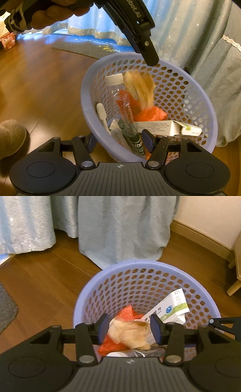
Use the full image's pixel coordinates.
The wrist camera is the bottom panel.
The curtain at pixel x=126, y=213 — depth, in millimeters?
Maybe 407 mm.

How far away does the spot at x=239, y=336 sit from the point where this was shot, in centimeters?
15.0 cm, roughly.

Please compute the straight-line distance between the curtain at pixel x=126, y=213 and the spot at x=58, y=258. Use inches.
The distance is about 12.8 in.

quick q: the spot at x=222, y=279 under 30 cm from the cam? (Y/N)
N

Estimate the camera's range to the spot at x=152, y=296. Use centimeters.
The depth is 33.5 cm.

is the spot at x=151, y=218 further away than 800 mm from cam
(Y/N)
N

